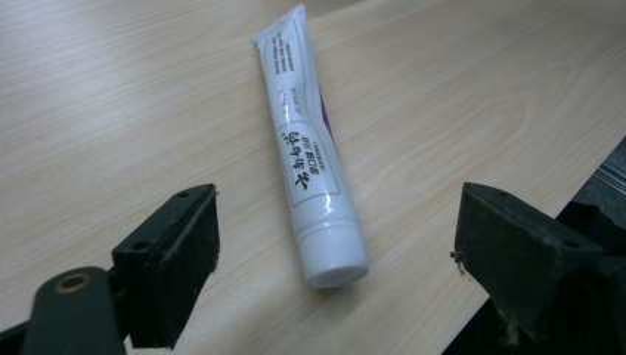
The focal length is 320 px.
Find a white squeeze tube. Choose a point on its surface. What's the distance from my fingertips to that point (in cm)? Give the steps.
Where the fingertips would meet: pixel (340, 199), depth ~ 11.4 cm
White squeeze tube: pixel (325, 216), depth ~ 13.3 cm
Ahead = object depth - fingertip depth = 13.3 - 11.4 = 1.9 cm
Right of the fingertips ~ -0.4 cm
Down from the fingertips ~ 0.9 cm
Distance = sqrt(ahead**2 + right**2 + down**2) = sqrt(1.9**2 + (-0.4)**2 + 0.9**2) = 2.1 cm
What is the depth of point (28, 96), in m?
0.191
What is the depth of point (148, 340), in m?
0.066
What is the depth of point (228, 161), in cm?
17.8
